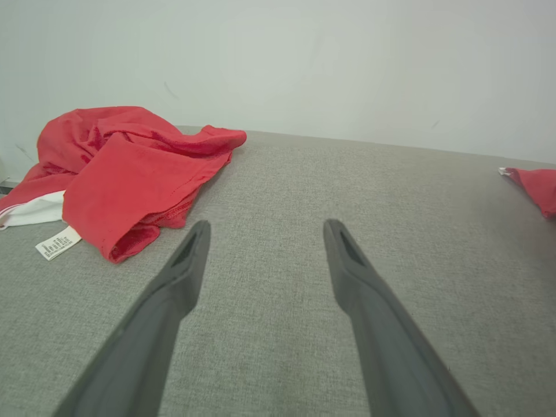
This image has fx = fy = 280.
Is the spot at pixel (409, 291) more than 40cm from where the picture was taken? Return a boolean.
false
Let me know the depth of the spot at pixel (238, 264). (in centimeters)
The camera is 22.8cm from the spot at pixel (238, 264).
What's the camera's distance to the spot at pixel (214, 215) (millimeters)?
Around 273mm.
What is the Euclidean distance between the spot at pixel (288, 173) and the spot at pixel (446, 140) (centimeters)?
Roughly 47.4cm in a straight line.
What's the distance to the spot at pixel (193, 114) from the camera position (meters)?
I'd say 0.653m.
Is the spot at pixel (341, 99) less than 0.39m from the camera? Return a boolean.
false
